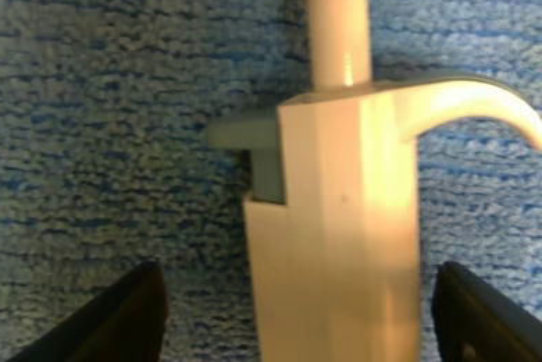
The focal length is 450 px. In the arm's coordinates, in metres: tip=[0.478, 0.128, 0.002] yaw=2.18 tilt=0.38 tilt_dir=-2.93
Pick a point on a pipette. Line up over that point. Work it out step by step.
Pipette: pixel (332, 234)
Spot straight below the gripper: (289, 291)
Gap right in the picture ≈ 0.006 m
Gap up in the picture ≈ 0.019 m
Picture right, in the arm's axes = (cos(yaw), sin(yaw)) = (cos(2.18), sin(2.18)) = (-0.572, 0.820)
Picture up, in the arm's axes = (-sin(yaw), cos(yaw)) = (-0.820, -0.572)
Move = gap right × picture right + gap up × picture up = 0.006 × (-0.572, 0.820) + 0.019 × (-0.820, -0.572) = (-0.019, -0.006) m
New position = tip + move = (0.478, 0.128) + (-0.019, -0.006) = (0.459, 0.122) m
Length of the move = √((-0.019)² + (-0.006)²) = 0.01992 m
Lined up already (within 0.02 m)? 0.01992 < 0.02, so yes
